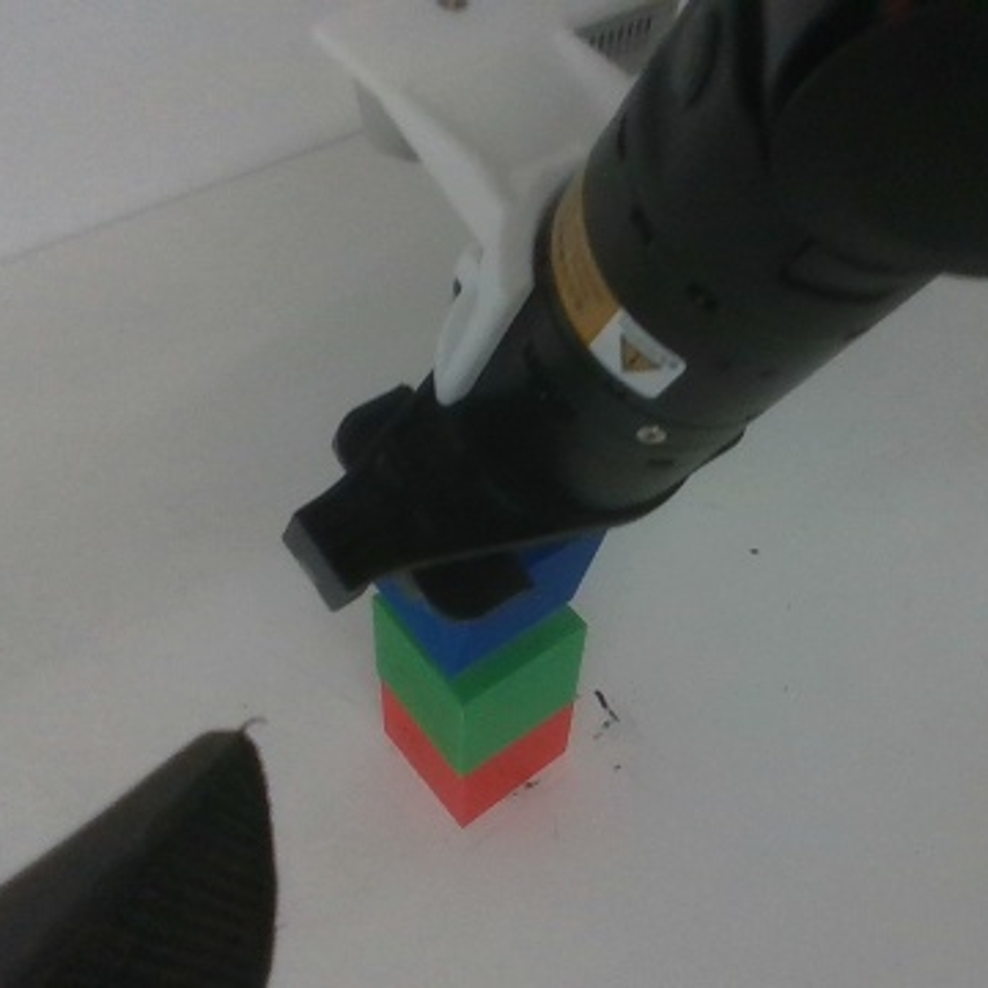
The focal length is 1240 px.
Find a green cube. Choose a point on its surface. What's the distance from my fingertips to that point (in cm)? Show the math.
Where the fingertips would meet: pixel (647, 818), depth ~ 11.9 cm
Green cube: pixel (481, 709), depth ~ 40.2 cm
Ahead = object depth - fingertip depth = 40.2 - 11.9 = 28.3 cm
Right of the fingertips ~ -4.4 cm
Down from the fingertips ~ 3.8 cm
Straight-line distance = sqrt(ahead**2 + right**2 + down**2) = sqrt(28.3**2 + (-4.4)**2 + 3.8**2) = 28.9 cm
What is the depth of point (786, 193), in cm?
17.4
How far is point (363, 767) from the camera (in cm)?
48.3
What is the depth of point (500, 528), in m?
0.29
